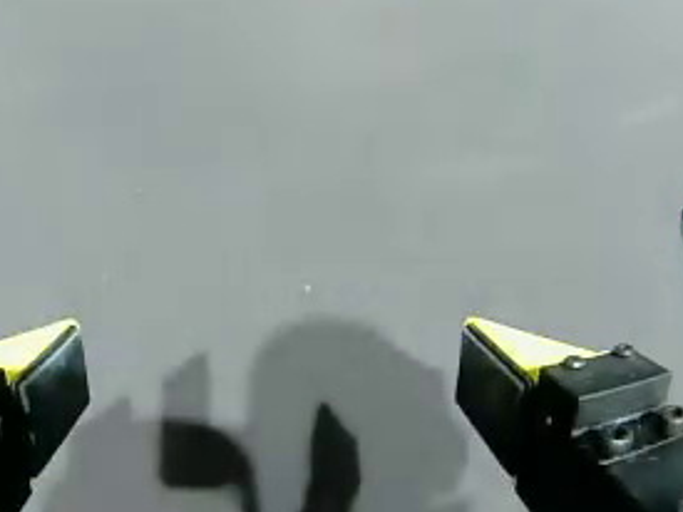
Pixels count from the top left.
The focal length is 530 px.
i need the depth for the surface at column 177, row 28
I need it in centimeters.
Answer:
29.0 cm
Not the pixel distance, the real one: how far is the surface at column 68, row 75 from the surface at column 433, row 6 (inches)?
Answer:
9.8 in
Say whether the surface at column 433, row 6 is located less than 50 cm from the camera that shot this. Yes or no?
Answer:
yes
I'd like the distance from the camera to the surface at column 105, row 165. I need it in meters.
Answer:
0.256 m
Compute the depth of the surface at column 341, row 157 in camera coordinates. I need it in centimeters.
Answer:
28.1 cm
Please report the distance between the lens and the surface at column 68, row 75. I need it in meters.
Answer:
0.267 m
